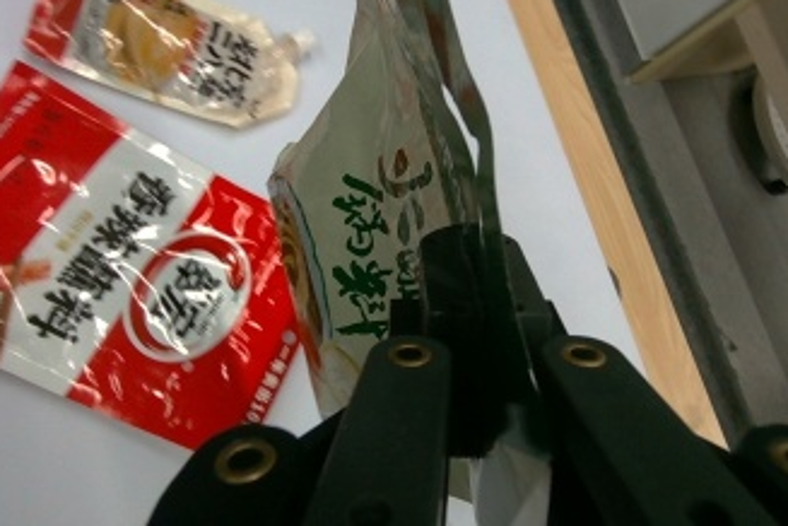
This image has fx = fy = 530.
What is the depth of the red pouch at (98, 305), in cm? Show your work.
True size ≈ 15.2 cm
Endpoints: (51, 389), (182, 158)
Size in pixels = √((182 - 51)² + (389 - 158)²) = 266 px
Distance = focal length × true size / size in pixels = 530 × 15.2 / 266 = 30.3 cm
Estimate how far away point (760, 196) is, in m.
1.660
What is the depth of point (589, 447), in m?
0.056
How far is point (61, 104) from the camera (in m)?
0.310
